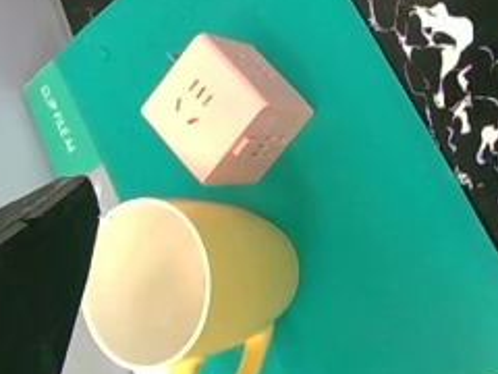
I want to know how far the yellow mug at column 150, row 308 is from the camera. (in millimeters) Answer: 402
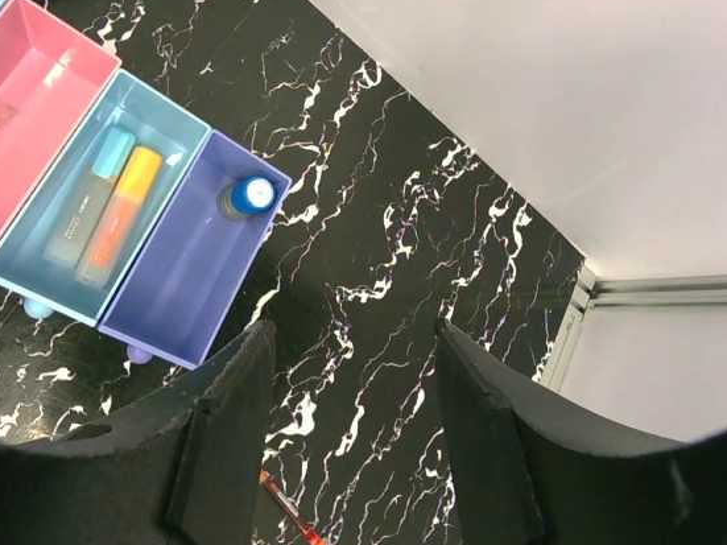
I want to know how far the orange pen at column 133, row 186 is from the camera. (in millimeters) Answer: 408
